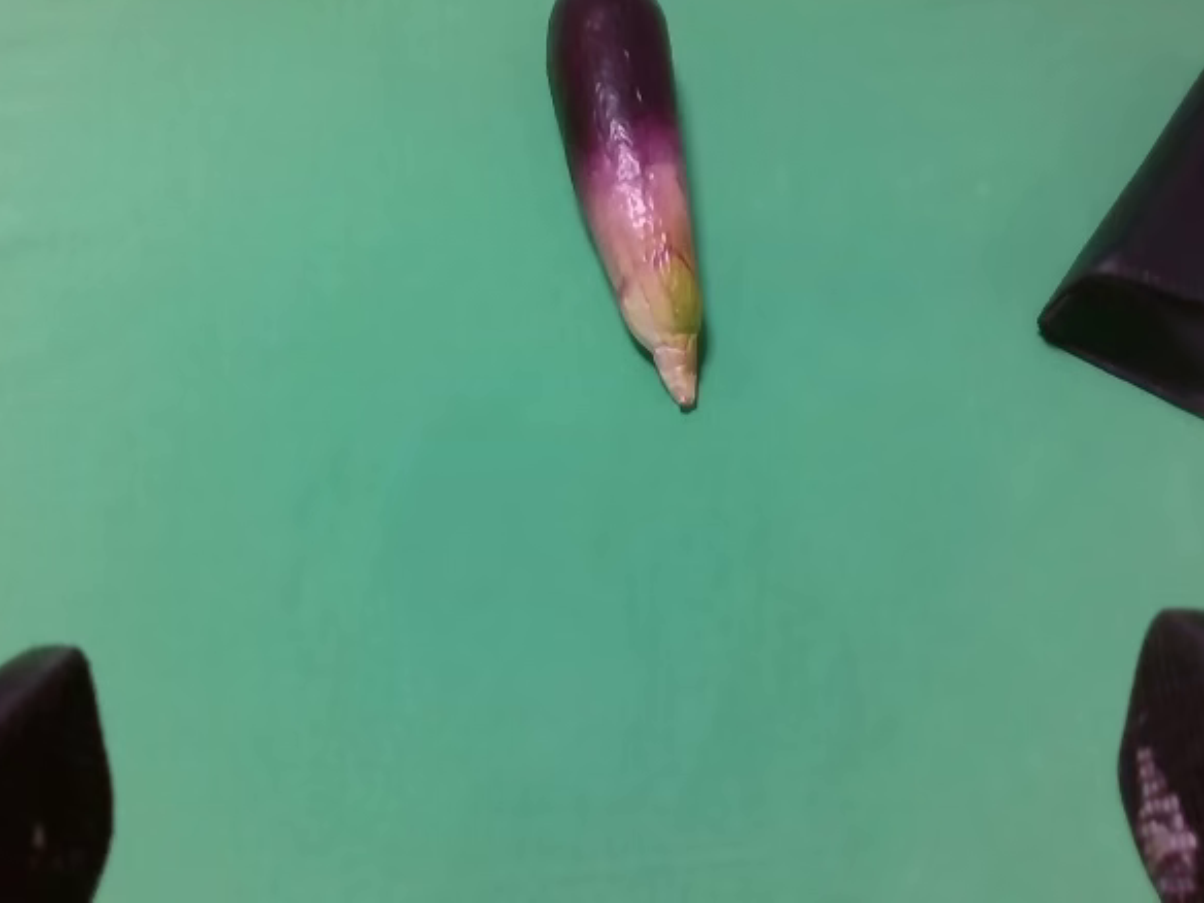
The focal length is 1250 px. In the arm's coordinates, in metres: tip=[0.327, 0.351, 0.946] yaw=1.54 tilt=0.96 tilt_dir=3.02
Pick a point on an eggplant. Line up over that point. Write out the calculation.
Eggplant: pixel (627, 161)
Spot straight below the gripper: below the picture
Error right in the picture ~ 0.043 m
Error up in the picture ~ 0.247 m
Picture right, in the arm's axes = (cos(yaw), sin(yaw)) = (cos(1.54), sin(1.54)) = (0.031, 1.000)
Picture up, in the arm's axes = (-sin(yaw), cos(yaw)) = (-1.000, 0.031)
Move = error right * picture right + error up * picture up = 0.043 * (0.031, 1.000) + 0.247 * (-1.000, 0.031) = (-0.246, 0.051) m
Target = tip + move = (0.327, 0.351) + (-0.246, 0.051) = (0.081, 0.402) m
Distance to move = sqrt((-0.246)**2 + 0.051**2) = 0.251 m
Already lined up (within 0.02 m)? 0.251 >= 0.02, so no
